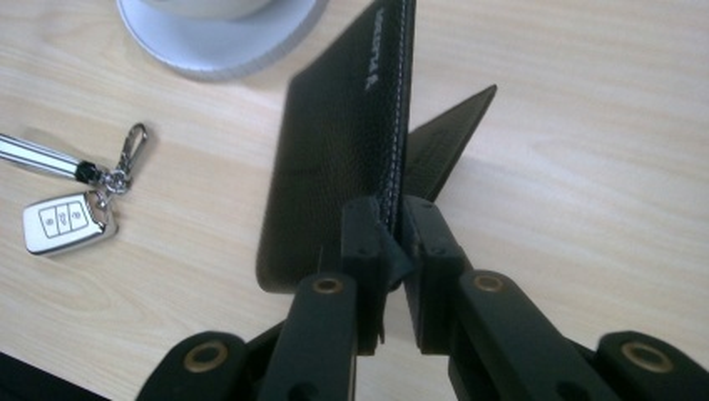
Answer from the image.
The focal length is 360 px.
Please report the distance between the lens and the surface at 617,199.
about 214 mm
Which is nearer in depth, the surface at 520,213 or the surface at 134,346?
the surface at 520,213
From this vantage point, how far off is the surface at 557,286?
about 217 mm
